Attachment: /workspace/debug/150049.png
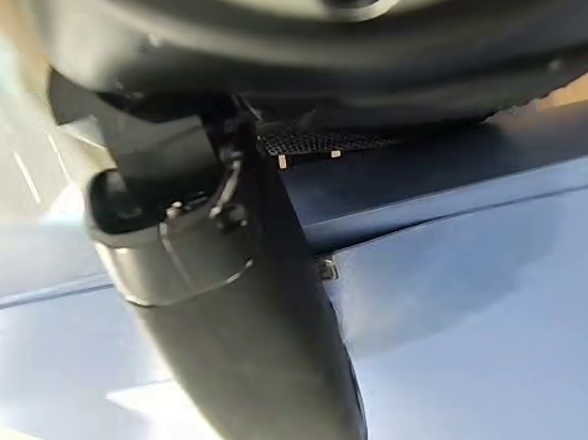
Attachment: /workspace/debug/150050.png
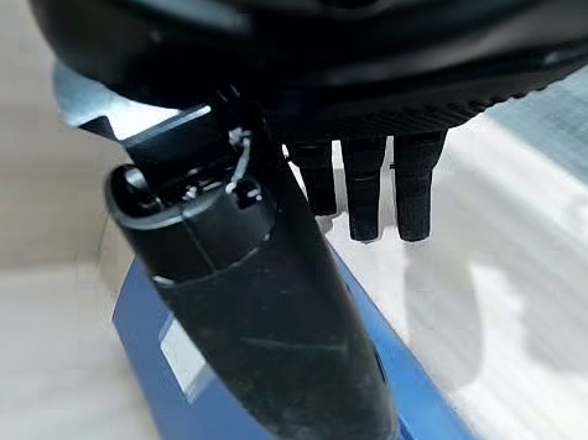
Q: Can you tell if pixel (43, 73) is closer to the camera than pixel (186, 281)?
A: No
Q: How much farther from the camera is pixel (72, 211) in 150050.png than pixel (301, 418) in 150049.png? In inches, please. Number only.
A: 12.4
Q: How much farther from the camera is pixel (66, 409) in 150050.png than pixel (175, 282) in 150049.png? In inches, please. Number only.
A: 9.1
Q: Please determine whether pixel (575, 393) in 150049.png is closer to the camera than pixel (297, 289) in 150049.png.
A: No
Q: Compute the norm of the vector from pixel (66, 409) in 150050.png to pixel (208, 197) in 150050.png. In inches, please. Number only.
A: 12.9
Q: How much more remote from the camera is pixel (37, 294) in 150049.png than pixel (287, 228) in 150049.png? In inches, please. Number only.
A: 1.5
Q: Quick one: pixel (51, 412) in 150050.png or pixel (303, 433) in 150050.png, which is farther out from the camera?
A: pixel (51, 412) in 150050.png
